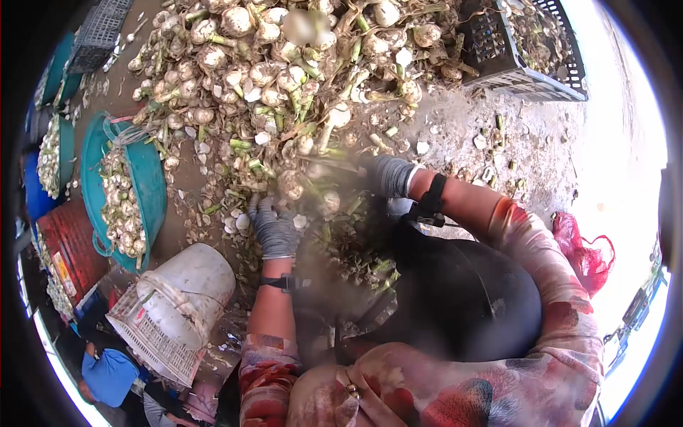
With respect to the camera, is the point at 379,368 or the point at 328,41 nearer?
the point at 379,368

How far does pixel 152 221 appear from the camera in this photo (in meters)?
0.429

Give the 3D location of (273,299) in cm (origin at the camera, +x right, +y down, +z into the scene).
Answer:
(-11.8, 13.8, 33.9)

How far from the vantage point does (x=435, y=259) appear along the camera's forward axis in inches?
9.30

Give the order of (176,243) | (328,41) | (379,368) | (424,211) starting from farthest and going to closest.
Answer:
(176,243) > (424,211) > (328,41) > (379,368)

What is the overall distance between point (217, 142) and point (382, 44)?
0.445 m

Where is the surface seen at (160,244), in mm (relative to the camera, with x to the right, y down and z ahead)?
(-687, 100, 605)

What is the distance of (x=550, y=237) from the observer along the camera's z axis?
0.675 feet

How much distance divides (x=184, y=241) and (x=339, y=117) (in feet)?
2.070

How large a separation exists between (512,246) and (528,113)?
48.8 centimetres

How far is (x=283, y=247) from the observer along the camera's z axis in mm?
383

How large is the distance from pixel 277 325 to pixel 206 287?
0.987ft

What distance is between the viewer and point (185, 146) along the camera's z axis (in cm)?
47.8

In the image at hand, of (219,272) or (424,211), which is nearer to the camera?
(424,211)

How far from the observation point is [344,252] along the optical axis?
552mm

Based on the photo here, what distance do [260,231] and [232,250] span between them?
0.894ft

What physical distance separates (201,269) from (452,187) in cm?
63.9

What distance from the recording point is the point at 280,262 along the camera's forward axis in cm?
37.6

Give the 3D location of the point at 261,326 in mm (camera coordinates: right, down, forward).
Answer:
(-132, 178, 307)

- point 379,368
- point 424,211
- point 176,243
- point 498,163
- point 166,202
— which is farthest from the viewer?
point 176,243

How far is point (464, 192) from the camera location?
303mm

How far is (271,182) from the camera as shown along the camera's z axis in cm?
45.6

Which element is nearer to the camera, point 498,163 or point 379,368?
point 379,368
